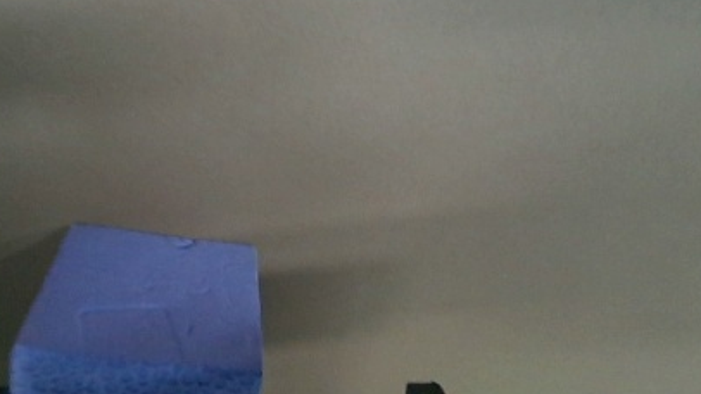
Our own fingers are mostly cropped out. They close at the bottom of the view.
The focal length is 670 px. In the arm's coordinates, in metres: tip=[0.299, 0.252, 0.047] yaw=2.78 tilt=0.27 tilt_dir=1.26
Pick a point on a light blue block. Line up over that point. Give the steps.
Light blue block: pixel (137, 355)
Going straight down, the gripper lands at: (210, 393)
Gap right in the picture ≈ -0.016 m
Gap up in the picture ≈ 0.019 m
Picture right, in the arm's axes = (cos(yaw), sin(yaw)) = (cos(2.78), sin(2.78)) = (-0.935, 0.354)
Picture up, in the arm's axes = (-sin(yaw), cos(yaw)) = (-0.354, -0.935)
Move = gap right × picture right + gap up × picture up = -0.016 × (-0.935, 0.354) + 0.019 × (-0.354, -0.935) = (0.008, -0.023) m
Target = tip + move = (0.299, 0.252) + (0.008, -0.023) = (0.307, 0.229) m
Distance to move = √(0.008² + (-0.023)²) = 0.024 m
Lined up to begin with (within 0.02 m)? 0.024 ≥ 0.02, so no
